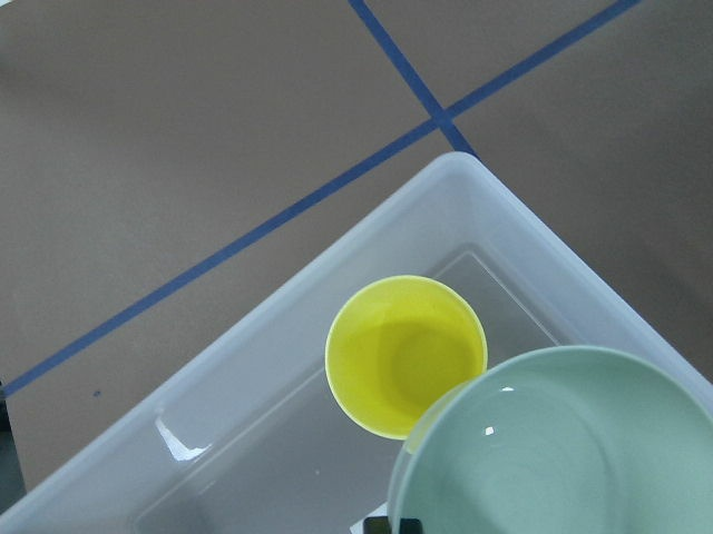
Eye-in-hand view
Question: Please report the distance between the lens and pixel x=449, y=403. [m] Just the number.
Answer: 0.186

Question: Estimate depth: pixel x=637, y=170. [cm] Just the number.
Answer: 31.8

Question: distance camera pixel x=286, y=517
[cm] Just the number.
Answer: 31.9

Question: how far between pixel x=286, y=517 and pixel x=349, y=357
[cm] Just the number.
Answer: 11.8

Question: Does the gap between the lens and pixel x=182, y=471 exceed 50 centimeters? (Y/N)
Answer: N.

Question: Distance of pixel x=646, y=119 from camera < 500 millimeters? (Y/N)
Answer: Y.

